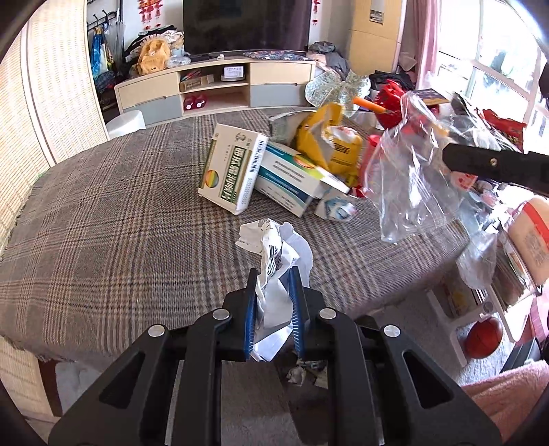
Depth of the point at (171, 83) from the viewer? Its depth is about 110.6 cm.
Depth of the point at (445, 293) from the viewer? Its depth is about 56.3 cm.
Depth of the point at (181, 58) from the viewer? Its depth is about 107.8 cm.
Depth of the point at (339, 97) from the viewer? Its depth is about 134.4 cm.
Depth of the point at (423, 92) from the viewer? Its depth is about 43.5 cm.
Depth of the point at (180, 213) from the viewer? Its depth is about 25.8 cm.
